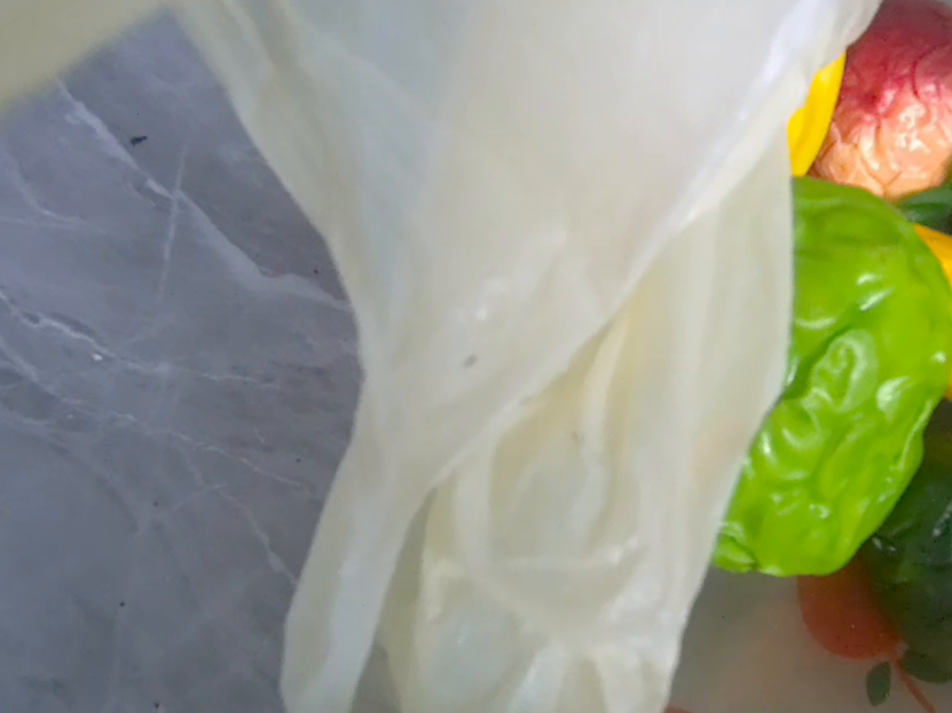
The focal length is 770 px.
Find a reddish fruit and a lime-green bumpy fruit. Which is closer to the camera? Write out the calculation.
Reddish fruit: pixel (918, 110), depth ≈ 15.9 cm
Lime-green bumpy fruit: pixel (834, 453), depth ≈ 11.9 cm
Comparison: 11.9 < 15.9
Closer: lime-green bumpy fruit
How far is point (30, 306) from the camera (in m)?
0.151
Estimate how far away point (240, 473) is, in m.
0.153
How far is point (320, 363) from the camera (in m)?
0.164
